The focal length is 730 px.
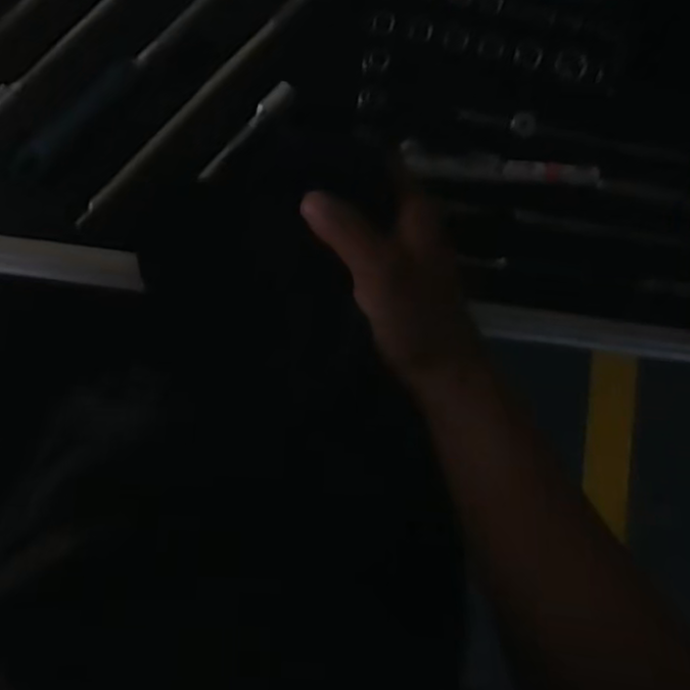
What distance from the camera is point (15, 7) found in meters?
0.416

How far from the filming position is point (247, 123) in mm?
460

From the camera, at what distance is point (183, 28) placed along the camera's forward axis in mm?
444

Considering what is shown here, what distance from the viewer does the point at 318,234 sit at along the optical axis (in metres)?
0.382

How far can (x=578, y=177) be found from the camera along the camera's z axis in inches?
20.26

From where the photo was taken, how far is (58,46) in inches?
16.79

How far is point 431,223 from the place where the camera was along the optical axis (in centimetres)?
39.4

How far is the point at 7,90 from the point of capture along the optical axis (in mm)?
420

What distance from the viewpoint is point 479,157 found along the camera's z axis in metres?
0.493
